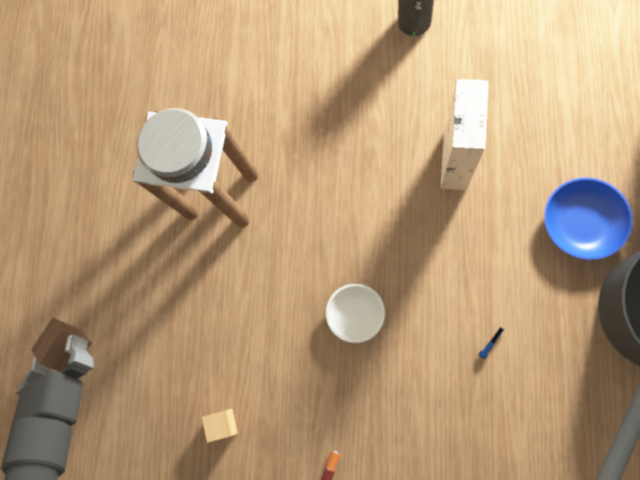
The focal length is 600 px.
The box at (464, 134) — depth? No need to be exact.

28 inches

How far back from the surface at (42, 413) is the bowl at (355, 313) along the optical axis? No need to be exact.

6 inches

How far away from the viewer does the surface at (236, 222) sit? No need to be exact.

34 inches

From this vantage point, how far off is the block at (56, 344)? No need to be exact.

30 inches

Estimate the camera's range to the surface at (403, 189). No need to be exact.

35 inches

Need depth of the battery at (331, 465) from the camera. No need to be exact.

32 inches

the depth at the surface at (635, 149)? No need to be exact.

34 inches

